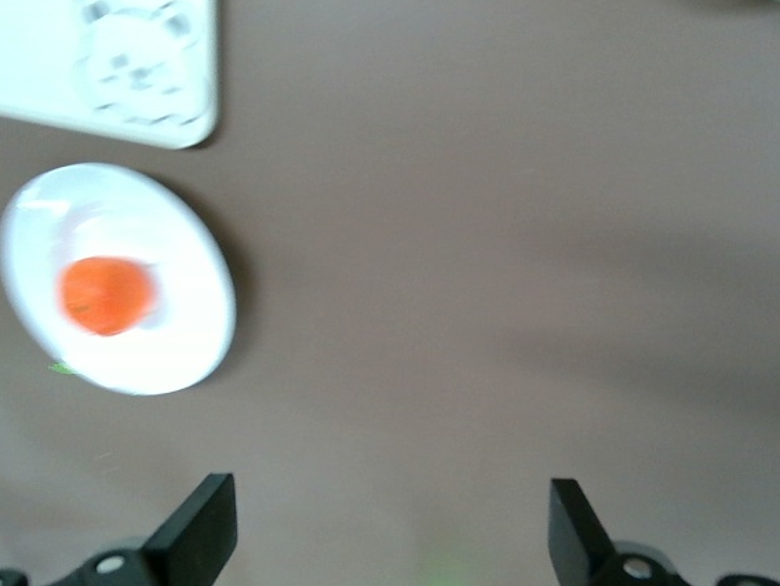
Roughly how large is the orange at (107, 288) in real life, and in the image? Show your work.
Actual size ≈ 7.2 cm
Edge pixels: (107, 257), (107, 335)
Size in pixels = 335 - 257 = 78 px
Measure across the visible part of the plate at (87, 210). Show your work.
Actual size ≈ 23.8 cm
Edge pixels: (24, 186), (210, 372)
Size in pixels = √((210 - 24)² + (372 - 186)²) = 263 px
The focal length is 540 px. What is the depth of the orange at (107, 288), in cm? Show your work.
Distance = focal length · actual size / size in pixels = 540 · 7.2 / 78 = 49.8 cm
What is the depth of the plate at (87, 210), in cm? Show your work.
Distance = focal length · actual size / size in pixels = 540 · 23.8 / 263 = 48.9 cm
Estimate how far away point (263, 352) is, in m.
0.533
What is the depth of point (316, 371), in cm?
52.9
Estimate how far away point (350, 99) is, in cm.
42.8
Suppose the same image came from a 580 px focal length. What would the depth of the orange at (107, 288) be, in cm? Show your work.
Distance = focal length · actual size / size in pixels = 580 · 7.2 / 78 = 53.5 cm
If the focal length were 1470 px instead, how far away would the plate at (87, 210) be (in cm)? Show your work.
Distance = focal length · actual size / size in pixels = 1470 · 23.8 / 263 = 133.0 cm
